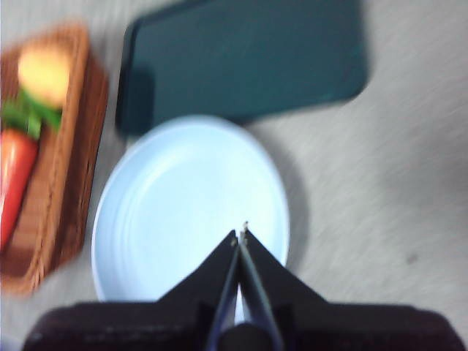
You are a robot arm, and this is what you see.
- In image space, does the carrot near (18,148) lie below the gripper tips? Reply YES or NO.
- NO
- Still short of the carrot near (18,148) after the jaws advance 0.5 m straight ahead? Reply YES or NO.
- NO
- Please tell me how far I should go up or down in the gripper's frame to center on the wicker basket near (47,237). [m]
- 0.090 m down
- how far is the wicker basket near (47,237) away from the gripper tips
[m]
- approximately 0.251 m
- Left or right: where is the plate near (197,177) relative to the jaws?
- left
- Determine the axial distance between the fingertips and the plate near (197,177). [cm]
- approximately 18.6 cm
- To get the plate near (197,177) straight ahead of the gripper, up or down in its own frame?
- down
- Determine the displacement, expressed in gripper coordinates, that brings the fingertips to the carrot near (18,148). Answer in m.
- 0.255 m to the left, 0.038 m down, 0.263 m forward
